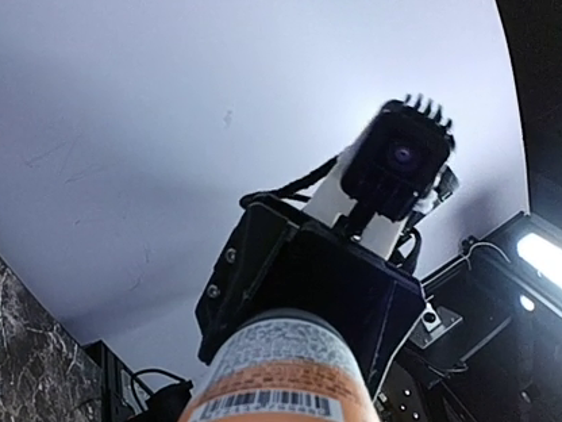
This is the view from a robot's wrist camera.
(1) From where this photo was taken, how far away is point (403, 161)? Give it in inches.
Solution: 7.9 in
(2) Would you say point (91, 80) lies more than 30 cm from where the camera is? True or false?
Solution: True
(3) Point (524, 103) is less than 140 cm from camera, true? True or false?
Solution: False
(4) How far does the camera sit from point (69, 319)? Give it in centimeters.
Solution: 72.8 cm
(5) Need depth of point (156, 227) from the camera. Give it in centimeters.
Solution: 72.0 cm
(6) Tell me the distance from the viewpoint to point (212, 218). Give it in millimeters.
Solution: 747 mm
